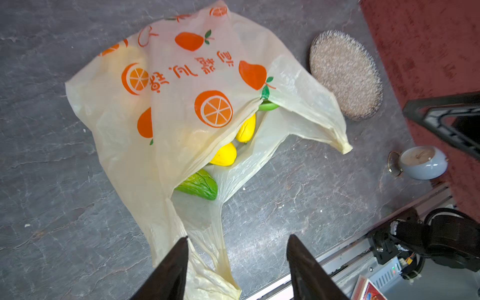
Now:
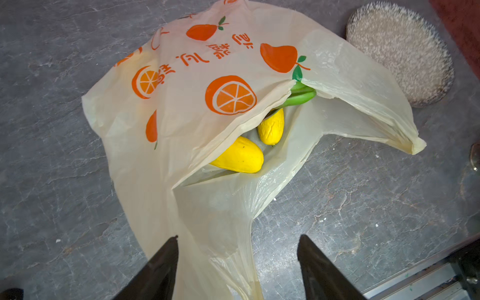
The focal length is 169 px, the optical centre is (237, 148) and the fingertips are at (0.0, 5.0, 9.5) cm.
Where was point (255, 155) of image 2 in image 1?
[230, 151]
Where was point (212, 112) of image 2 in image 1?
[200, 121]
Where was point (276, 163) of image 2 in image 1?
[245, 157]
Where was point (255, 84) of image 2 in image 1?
[233, 99]
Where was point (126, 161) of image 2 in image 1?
[118, 151]
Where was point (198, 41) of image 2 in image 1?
[187, 52]
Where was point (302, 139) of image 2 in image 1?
[269, 137]
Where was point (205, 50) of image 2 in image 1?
[194, 64]
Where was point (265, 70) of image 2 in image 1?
[241, 86]
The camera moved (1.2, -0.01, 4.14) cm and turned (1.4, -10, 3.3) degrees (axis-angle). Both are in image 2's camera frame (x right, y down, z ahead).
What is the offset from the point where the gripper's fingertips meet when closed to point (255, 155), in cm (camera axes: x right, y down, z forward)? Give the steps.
Same point in image 1: (230, 151)
Lens distortion: small
With the camera's turn undone = (230, 151) rotated by (-1.4, 10, -3.3) degrees = (260, 155)
Disparity in x = 260 - 255 = 5 px, too small to triangulate
Depth: about 25.7 cm
Right of the camera = (x - centre x) * depth / focal length = (255 - 237) * 25.7 / 169 = 2.7 cm
Down from the camera = (y - centre y) * depth / focal length = (155 - 148) * 25.7 / 169 = 1.1 cm
Offset = (right, down, depth) - fingertips = (2.7, 1.1, 25.7) - (0.0, 5.0, 9.5) = (2.7, -3.9, 16.2) cm
Between the fingers? no
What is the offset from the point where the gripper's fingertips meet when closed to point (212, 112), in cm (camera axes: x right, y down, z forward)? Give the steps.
Same point in image 1: (200, 121)
Lens distortion: small, but non-square pixels can throw off triangulation
Depth: about 16.4 cm
Right of the camera: about -2.5 cm
Down from the camera: about -3.3 cm
Offset = (right, down, depth) - fingertips = (-2.5, -3.3, 16.4) - (0.0, 5.0, 9.5) = (-2.5, -8.3, 6.9) cm
Between the fingers? no
